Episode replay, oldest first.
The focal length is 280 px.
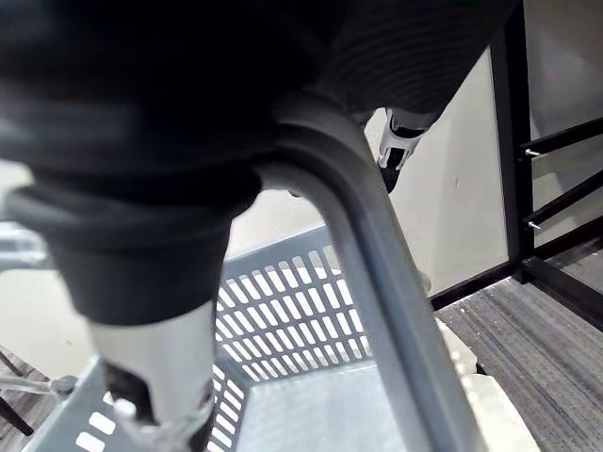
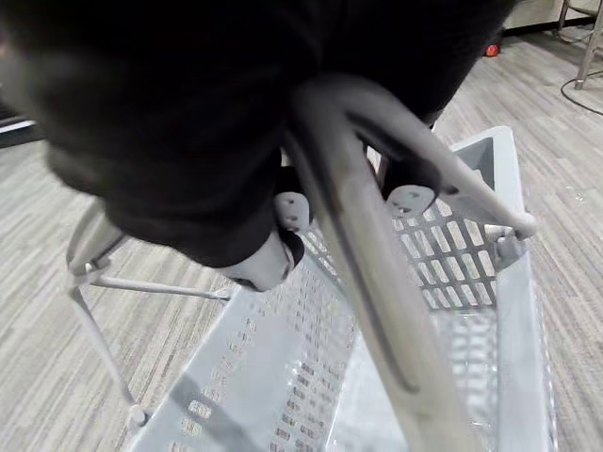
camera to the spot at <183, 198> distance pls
Roughly 6.3cm from the viewpoint.

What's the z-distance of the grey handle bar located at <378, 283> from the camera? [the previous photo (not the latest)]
I'd say 6.0cm.

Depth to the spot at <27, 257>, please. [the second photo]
112.1cm.

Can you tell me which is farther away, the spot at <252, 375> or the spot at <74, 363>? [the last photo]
That's the spot at <74, 363>.

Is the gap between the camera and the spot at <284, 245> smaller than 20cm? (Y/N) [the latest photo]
Y

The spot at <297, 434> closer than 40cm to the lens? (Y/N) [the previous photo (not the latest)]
Y

